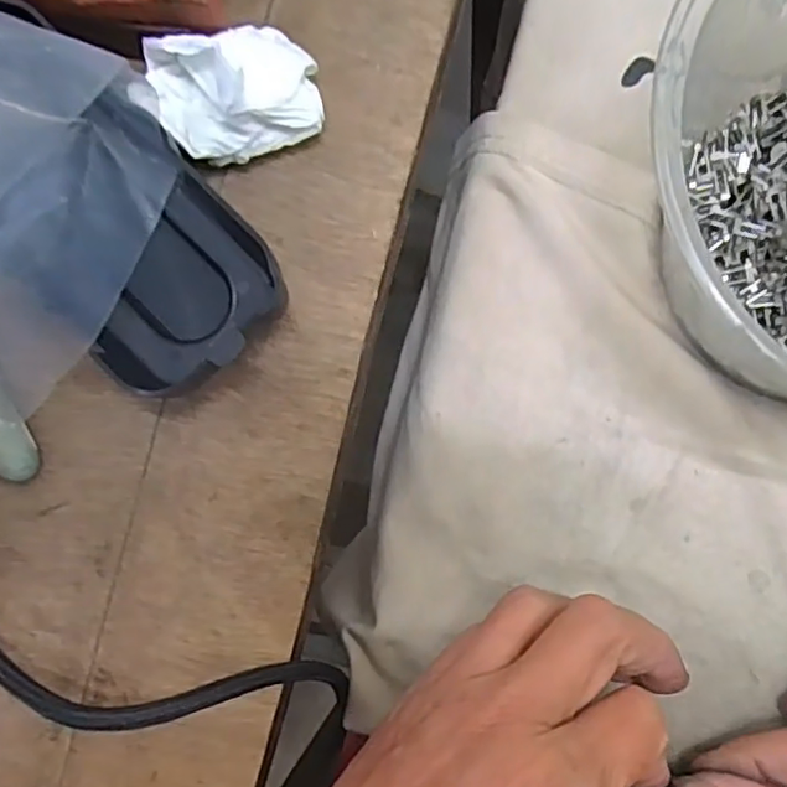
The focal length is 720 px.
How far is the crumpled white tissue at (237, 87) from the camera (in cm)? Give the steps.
Edge pixels: (128, 96), (321, 96)
Real span ≈ 5.2 cm
Span in the image = 321 − 128 = 193 px
Distance = focal length × real span / span in the image = 720 × 5.2 / 193 = 19.4 cm
